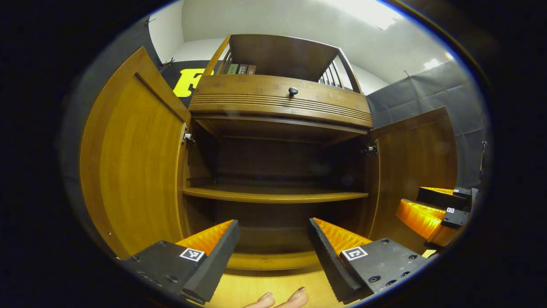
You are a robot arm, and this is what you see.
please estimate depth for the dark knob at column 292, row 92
around 0.352 metres

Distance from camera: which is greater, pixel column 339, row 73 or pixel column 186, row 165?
pixel column 339, row 73

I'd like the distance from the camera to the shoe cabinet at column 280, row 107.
around 0.354 metres

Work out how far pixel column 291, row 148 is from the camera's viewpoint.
around 0.677 metres

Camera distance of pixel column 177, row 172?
around 0.267 metres

